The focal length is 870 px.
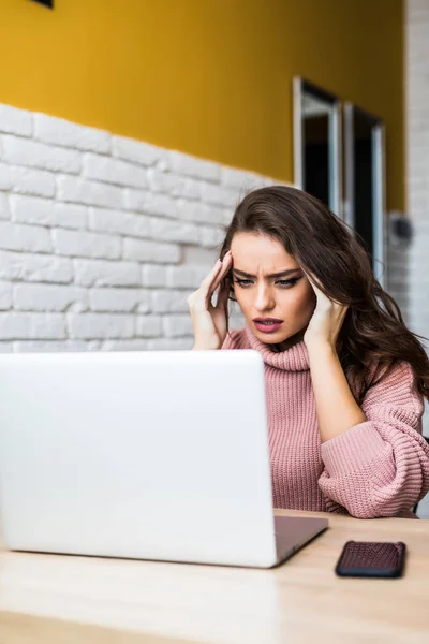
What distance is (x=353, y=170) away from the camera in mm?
4270

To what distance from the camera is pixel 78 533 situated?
3.83ft

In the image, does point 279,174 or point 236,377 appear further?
point 279,174

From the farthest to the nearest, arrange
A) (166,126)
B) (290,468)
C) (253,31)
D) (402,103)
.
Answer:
(402,103)
(253,31)
(166,126)
(290,468)

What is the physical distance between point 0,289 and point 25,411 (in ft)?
3.61

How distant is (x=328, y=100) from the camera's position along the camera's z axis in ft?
13.0

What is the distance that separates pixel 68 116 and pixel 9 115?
0.84 feet

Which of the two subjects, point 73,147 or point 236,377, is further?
point 73,147

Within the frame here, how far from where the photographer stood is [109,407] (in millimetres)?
1106

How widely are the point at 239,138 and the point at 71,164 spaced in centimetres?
102

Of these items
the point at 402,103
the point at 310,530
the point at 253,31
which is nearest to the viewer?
the point at 310,530

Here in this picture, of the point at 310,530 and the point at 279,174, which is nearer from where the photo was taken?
the point at 310,530

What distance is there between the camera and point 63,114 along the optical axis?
2.44m

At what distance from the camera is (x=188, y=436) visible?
1.07 m

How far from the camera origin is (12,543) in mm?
1217

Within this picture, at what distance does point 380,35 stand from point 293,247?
316 centimetres

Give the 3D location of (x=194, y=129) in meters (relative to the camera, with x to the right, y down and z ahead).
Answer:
(-0.07, -0.67, 3.02)

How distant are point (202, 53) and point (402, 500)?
81.8 inches

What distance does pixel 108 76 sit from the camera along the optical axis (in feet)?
8.59

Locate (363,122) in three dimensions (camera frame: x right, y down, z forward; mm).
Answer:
(743, -994, 4332)

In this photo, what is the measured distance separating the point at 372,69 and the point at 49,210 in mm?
2633

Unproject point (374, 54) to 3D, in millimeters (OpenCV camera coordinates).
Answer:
(828, -1382, 4477)

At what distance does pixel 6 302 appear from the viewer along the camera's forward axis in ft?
7.30
